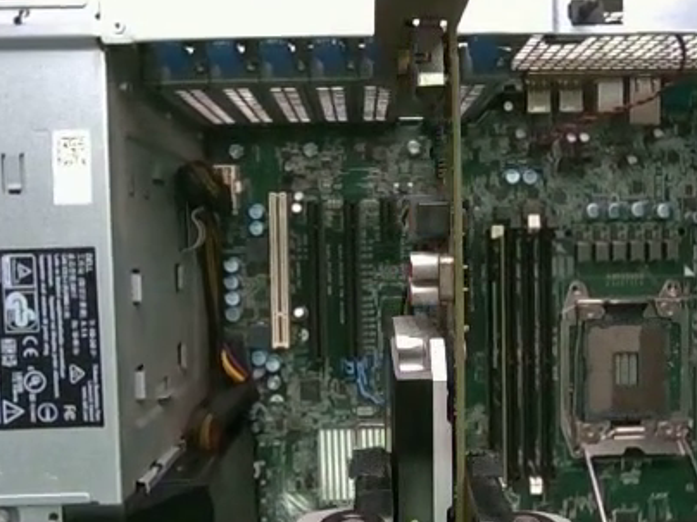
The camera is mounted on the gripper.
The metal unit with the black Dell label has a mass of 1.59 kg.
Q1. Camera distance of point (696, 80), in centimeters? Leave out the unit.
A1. 36.1

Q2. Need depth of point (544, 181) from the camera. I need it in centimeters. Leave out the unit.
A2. 38.4

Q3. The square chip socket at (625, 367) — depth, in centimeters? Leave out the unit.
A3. 38.4

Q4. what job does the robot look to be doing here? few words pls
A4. Installing or removing an expansion card

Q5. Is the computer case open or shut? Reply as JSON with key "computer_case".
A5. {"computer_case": "open"}

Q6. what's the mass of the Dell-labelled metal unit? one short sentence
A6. The Dell-labelled metal unit has a mass of 1.59 kg.

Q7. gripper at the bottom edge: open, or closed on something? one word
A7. Closed

